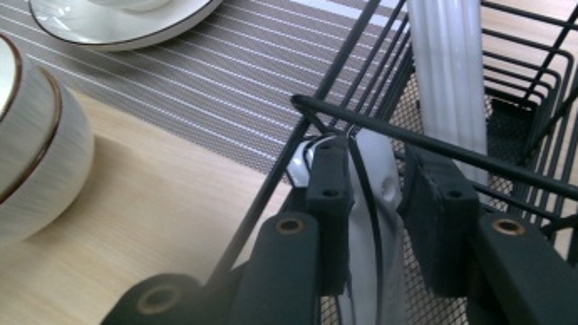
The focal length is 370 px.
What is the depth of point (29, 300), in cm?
21.6
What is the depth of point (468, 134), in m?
0.159
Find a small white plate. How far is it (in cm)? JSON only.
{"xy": [104, 29], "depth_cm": 30.8}
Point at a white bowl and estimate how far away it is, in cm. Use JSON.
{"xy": [42, 196], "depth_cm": 19.3}
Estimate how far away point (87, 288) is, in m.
0.217
